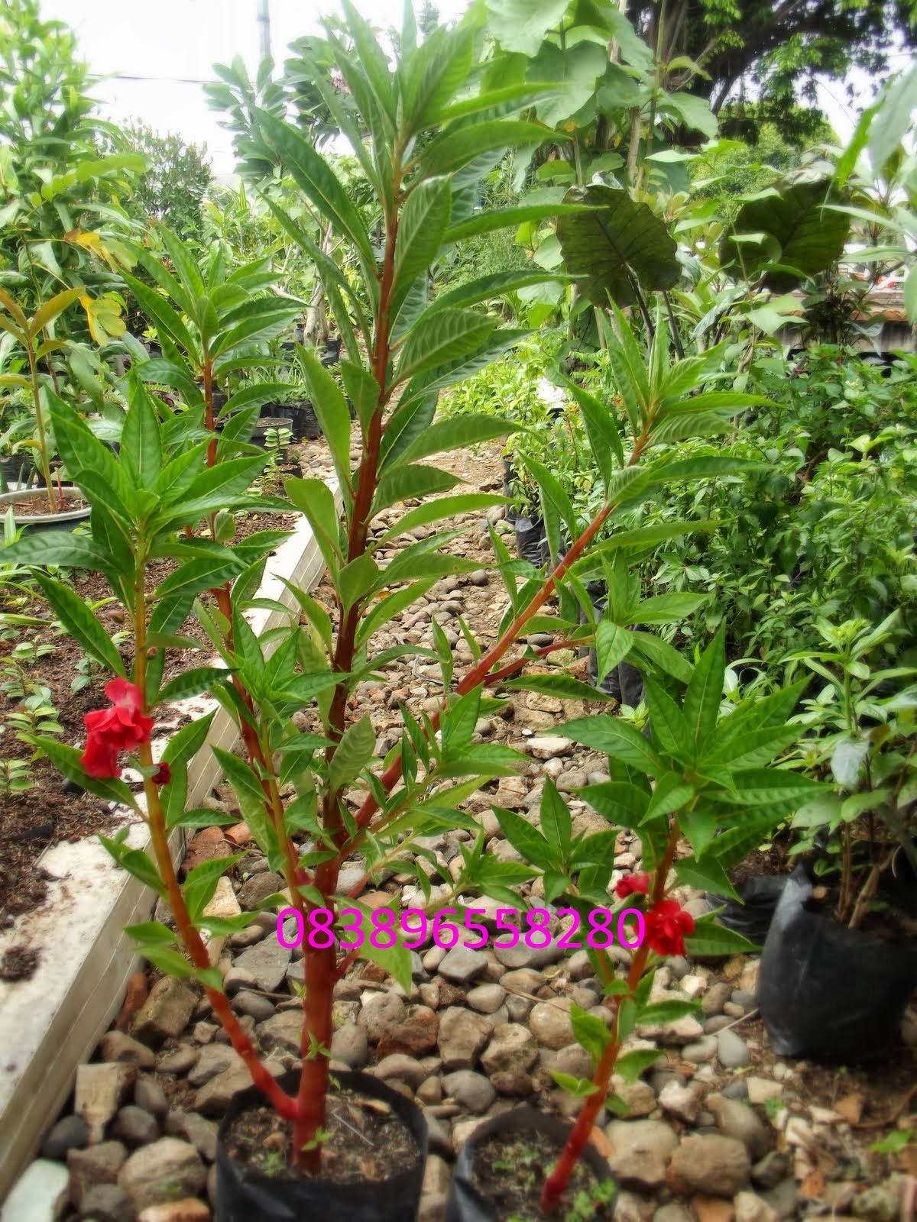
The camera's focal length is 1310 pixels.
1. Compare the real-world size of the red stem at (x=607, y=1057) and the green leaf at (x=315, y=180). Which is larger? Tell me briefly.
Looks like the red stem.
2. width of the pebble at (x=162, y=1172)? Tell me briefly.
Something like 46 millimeters.
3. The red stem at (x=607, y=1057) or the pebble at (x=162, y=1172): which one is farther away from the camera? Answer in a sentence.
I think the pebble.
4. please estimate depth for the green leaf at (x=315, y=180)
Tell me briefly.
Looks like 807 millimeters.
